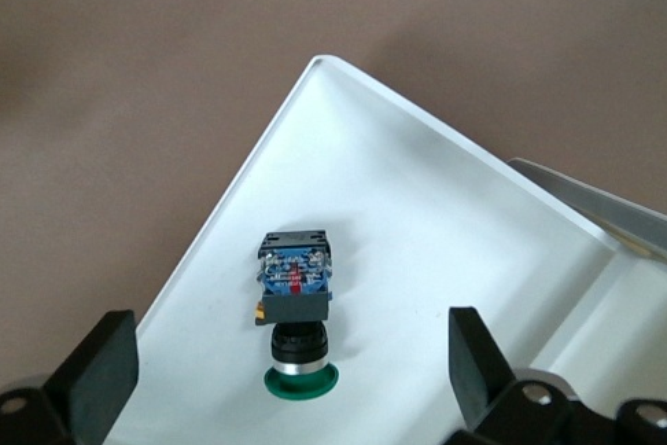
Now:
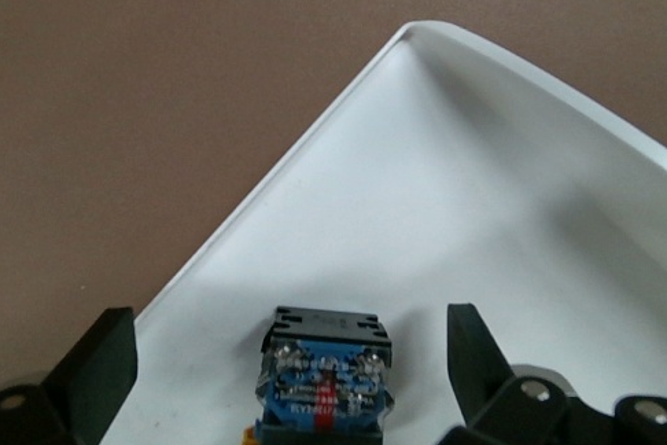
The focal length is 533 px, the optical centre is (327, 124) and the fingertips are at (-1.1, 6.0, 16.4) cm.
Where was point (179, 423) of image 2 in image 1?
[222, 305]
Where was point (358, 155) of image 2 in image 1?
[299, 138]
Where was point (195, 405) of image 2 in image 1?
[229, 294]
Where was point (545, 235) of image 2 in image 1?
[411, 162]
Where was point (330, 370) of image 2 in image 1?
[294, 262]
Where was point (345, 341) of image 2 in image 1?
[301, 246]
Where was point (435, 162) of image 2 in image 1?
[346, 135]
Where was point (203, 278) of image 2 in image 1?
[221, 224]
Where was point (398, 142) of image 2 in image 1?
[321, 126]
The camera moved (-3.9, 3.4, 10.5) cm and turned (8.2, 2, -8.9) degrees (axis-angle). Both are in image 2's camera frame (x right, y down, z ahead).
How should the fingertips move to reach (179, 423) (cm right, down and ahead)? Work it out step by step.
Same point in image 1: (222, 305)
Lens distortion: small
With the camera's turn undone = (222, 305) rotated by (-8.2, -2, 8.9) degrees = (161, 375)
Parallax in y = 375 − 423 = -48 px
Pixels from centre = 375 − 124 = 251 px
Depth = (focal length × move down − pixels from centre × move ahead) ÷ parallax = (533 × 3.4 − 251 × 10.5) ÷ (-48) = (1812.2 − 2635.5) ÷ (-48) = -823.3 ÷ (-48) = 17.2 cm
Right of the camera = (x − centre x) × depth ÷ focal length = (179 − 327) × 17.2 ÷ 533 = -4.8 cm
Down from the camera = (y − centre y) × depth ÷ focal length = (423 − 124) × 17.2 ÷ 533 = 9.6 cm
From the fingertips = (right, down, depth) − fingertips = (-4.8, 9.6, 17.2) − (-1.1, 6.0, 16.4) = (-3.7, 3.6, 0.8) cm
Is that point where the fingertips would close? no
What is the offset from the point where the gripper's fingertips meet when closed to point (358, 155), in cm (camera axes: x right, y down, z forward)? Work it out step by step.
Same point in image 1: (299, 138)
Lens distortion: small
With the camera's turn undone = (299, 138) rotated by (-8.2, -2, 8.9) degrees = (272, 209)
Parallax in x = 272 − 358 = -86 px
Pixels from centre = 272 − 327 = -55 px
Depth = (focal length × move right − pixels from centre × move ahead) ÷ parallax = (533 × (-3.9) − (-55) × 10.5) ÷ (-86) = (-2078.7 − (-577.5)) ÷ (-86) = -1501.2 ÷ (-86) = 17.5 cm
Right of the camera = (x − centre x) × depth ÷ focal length = (358 − 327) × 17.5 ÷ 533 = 1.0 cm
Down from the camera = (y − centre y) × depth ÷ focal length = (155 − 124) × 17.5 ÷ 533 = 1.0 cm
From the fingertips = (right, down, depth) − fingertips = (1.0, 1.0, 17.5) − (-1.1, 6.0, 16.4) = (2.1, -5.0, 1.1) cm
Is that point where the fingertips would close? no
